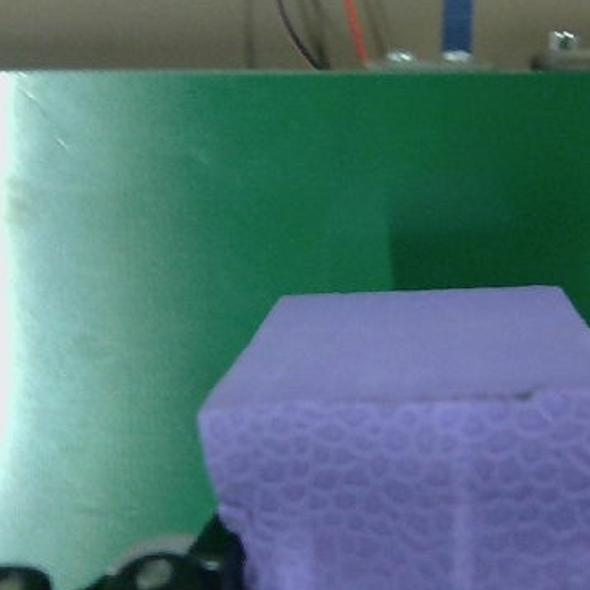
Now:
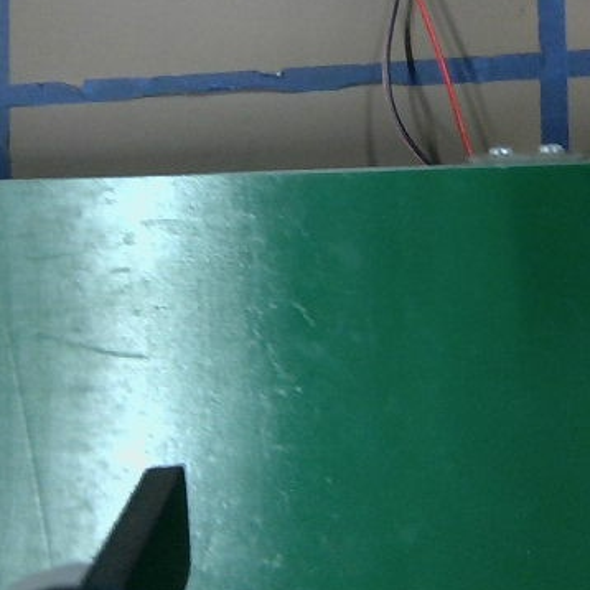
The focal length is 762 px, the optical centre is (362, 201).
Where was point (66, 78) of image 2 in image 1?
out of view
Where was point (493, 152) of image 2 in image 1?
[393, 57]
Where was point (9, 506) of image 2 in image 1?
out of view
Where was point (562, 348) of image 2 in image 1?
[462, 278]
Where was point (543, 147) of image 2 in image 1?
[447, 53]
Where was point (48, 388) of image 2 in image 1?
out of view
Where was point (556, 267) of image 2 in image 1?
[459, 189]
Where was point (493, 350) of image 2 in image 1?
[386, 279]
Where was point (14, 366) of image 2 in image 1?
out of view
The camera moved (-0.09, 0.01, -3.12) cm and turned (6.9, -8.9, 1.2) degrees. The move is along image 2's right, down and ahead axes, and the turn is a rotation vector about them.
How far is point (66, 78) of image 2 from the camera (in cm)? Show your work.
Match in image 1: out of view, so can't triangulate
Depth ≈ 33.2 cm
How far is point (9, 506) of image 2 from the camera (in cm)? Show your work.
Match in image 1: out of view, so can't triangulate
Depth ≈ 26.0 cm
